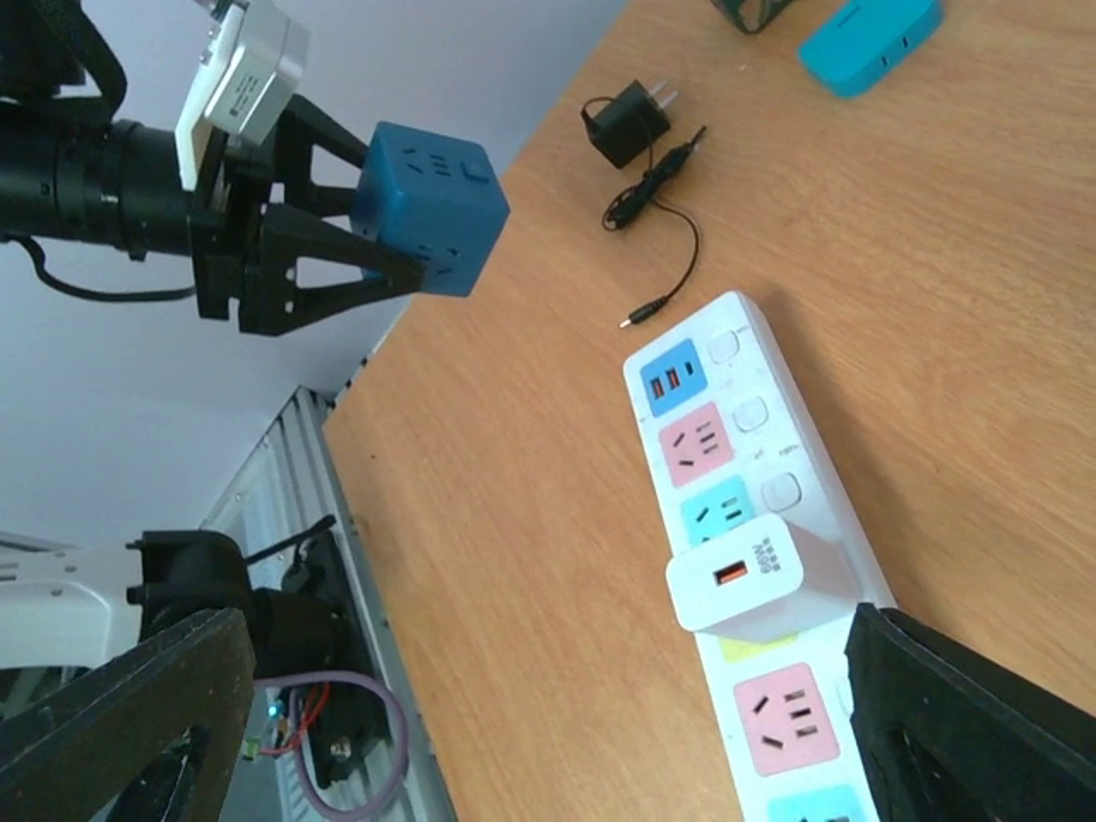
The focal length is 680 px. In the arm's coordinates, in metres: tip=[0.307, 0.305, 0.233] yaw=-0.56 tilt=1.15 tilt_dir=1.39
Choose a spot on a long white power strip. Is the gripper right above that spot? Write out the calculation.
Long white power strip: pixel (732, 446)
Spot straight below the gripper: (948, 752)
Error right in the image: about -0.048 m
Error up in the image: about 0.128 m
Image right, in the arm's axes = (cos(yaw), sin(yaw)) = (cos(-0.56), sin(-0.56)) = (0.847, -0.531)
Image up, in the arm's axes = (-sin(yaw), cos(yaw)) = (0.531, 0.847)
Move = error right * image right + error up * image up = -0.048 * (0.847, -0.531) + 0.128 * (0.531, 0.847) = (0.027, 0.134) m
New position = tip + move = (0.307, 0.305) + (0.027, 0.134) = (0.334, 0.439) m
Distance to move = sqrt(0.027^2 + 0.134^2) = 0.137 m
Lined up (within 0.02 m)? 0.137 >= 0.02, so no
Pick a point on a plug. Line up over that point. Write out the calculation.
Plug: pixel (634, 120)
Spot straight below the gripper: (948, 752)
Error right in the image: about -0.078 m
Error up in the image: about 0.394 m
Image right, in the arm's axes = (cos(yaw), sin(yaw)) = (cos(-0.56), sin(-0.56)) = (0.847, -0.531)
Image up, in the arm's axes = (-sin(yaw), cos(yaw)) = (0.531, 0.847)
Move = error right * image right + error up * image up = -0.078 * (0.847, -0.531) + 0.394 * (0.531, 0.847) = (0.143, 0.375) m
New position = tip + move = (0.307, 0.305) + (0.143, 0.375) = (0.450, 0.680) m
Distance to move = sqrt(0.143^2 + 0.375^2) = 0.401 m
Lined up already (within 0.02 m)? 0.401 >= 0.02, so no
